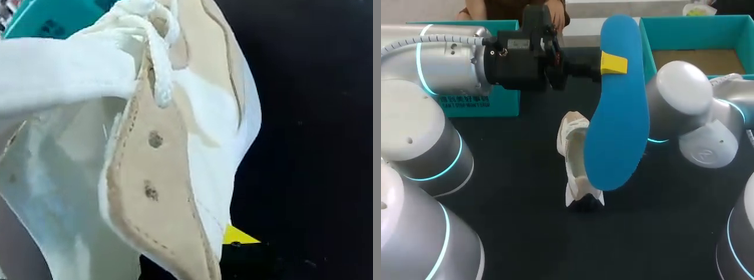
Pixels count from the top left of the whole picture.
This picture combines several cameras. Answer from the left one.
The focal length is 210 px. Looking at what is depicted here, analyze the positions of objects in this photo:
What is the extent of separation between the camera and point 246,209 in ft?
0.547

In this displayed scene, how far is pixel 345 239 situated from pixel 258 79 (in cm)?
16.7

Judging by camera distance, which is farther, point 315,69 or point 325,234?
point 315,69

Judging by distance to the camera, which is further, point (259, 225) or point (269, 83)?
point (269, 83)

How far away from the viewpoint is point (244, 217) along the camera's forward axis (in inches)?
6.52

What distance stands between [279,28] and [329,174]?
0.517 feet

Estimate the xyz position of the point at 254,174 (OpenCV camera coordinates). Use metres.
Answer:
(0.057, 0.029, 0.171)

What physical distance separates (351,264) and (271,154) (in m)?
0.127

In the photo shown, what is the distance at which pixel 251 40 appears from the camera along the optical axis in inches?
7.85

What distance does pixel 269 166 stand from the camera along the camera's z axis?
0.167m

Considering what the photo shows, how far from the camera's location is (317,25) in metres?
0.171

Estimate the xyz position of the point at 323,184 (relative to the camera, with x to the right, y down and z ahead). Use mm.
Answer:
(111, 36, 144)

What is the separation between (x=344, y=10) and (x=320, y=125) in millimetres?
155

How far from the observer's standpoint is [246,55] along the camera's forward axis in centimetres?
19.8

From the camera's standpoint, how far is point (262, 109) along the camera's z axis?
0.180 meters

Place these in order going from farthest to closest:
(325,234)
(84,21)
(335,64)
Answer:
(84,21) > (335,64) > (325,234)

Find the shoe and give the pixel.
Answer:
(128,158)

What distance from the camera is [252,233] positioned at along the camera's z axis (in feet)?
0.525
